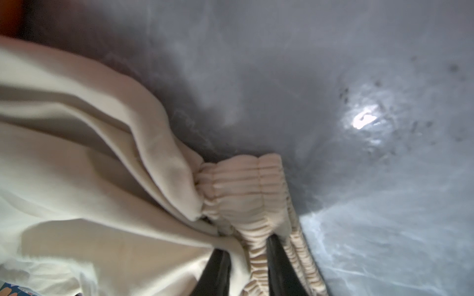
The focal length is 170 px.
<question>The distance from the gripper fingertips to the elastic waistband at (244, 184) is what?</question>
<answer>4.1 cm, roughly.</answer>
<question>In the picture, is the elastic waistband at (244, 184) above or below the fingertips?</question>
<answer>The elastic waistband at (244, 184) appears above the fingertips in the picture.</answer>
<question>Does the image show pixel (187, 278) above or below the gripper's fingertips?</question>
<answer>Pixel (187, 278) appears below the gripper's fingertips in the image.</answer>
